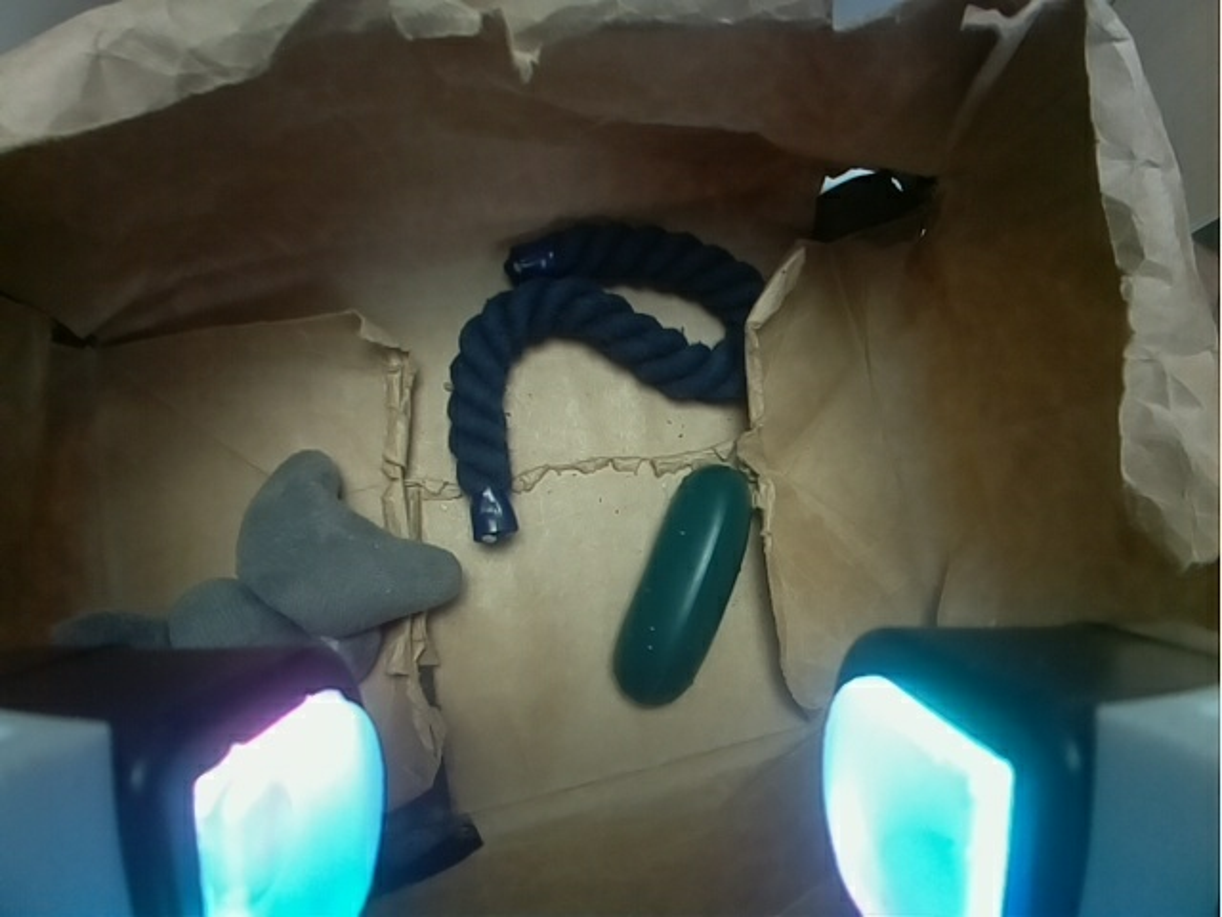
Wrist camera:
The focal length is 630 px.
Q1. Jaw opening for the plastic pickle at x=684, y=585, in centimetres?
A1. Approx. 2.5 centimetres

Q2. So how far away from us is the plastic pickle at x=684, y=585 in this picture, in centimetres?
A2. Approx. 17.5 centimetres

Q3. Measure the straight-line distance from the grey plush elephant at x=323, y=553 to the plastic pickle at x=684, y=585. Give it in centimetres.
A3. Approx. 9.5 centimetres

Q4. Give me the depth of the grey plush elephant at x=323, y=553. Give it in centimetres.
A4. Approx. 15.0 centimetres

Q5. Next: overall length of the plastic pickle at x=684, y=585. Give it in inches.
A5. Approx. 2.9 inches

